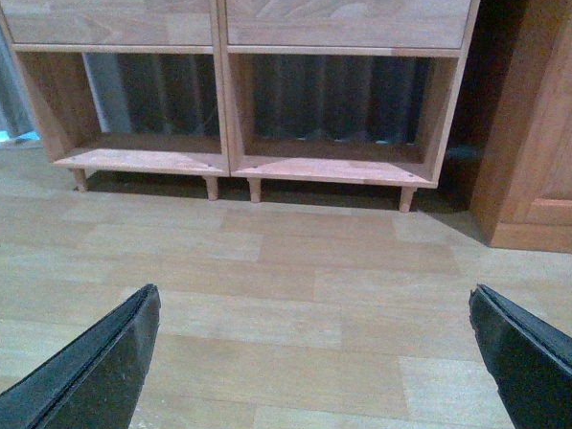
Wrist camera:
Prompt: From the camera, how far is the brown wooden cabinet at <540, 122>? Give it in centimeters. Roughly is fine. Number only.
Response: 82

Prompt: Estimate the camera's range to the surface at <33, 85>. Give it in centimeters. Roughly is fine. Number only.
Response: 108

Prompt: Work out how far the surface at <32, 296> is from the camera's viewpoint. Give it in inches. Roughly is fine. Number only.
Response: 34

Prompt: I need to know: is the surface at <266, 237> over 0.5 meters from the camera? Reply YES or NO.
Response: YES

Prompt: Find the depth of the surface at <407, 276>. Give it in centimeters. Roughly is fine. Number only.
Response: 91

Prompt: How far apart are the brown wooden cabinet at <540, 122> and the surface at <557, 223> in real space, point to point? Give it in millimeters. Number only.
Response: 278

